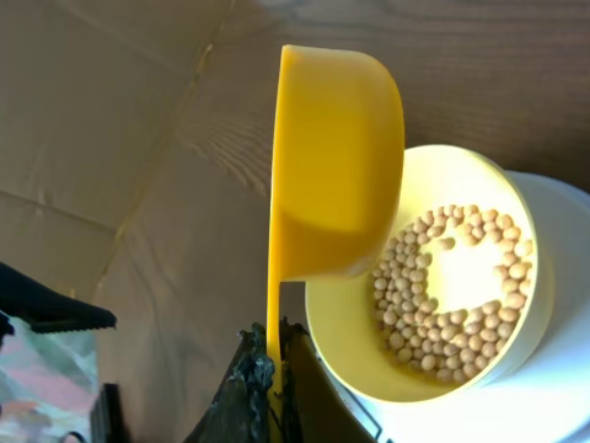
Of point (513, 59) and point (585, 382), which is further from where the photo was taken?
point (513, 59)

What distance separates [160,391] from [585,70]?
520mm

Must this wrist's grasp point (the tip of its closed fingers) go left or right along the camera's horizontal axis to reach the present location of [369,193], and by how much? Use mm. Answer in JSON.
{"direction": "right", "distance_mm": 26}

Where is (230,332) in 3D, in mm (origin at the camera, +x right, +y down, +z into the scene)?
(-69, 118, 420)

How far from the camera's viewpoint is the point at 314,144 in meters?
0.093

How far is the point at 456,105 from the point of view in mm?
300

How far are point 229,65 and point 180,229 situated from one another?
318 millimetres

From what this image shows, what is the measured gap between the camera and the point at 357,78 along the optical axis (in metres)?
0.099

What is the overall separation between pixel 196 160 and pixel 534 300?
0.613m

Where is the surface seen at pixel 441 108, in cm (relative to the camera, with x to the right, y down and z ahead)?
(11.0, -8.5, 30.9)

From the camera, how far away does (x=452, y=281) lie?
8.12 inches

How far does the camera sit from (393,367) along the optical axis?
0.202 meters

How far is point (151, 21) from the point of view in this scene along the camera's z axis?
78.4 cm

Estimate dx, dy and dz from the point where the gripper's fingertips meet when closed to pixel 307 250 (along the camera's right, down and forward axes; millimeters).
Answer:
(11, -27, 1)

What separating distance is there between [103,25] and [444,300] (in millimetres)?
820

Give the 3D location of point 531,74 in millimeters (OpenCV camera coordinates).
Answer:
(149, -93, 263)

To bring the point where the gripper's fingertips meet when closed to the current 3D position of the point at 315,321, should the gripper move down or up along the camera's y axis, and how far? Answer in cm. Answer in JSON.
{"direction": "down", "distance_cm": 1.9}

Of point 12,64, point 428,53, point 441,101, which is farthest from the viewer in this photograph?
point 12,64

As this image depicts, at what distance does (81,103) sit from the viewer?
76.9cm

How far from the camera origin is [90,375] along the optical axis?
1.001m

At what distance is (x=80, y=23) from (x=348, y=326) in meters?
0.801

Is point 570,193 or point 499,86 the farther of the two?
point 499,86

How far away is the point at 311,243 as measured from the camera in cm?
9.6

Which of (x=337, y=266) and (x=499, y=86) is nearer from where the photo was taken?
(x=337, y=266)

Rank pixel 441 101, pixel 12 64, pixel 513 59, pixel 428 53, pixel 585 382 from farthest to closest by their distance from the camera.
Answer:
1. pixel 12 64
2. pixel 428 53
3. pixel 441 101
4. pixel 513 59
5. pixel 585 382

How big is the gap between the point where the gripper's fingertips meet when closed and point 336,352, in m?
0.117

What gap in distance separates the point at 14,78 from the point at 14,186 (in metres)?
0.211
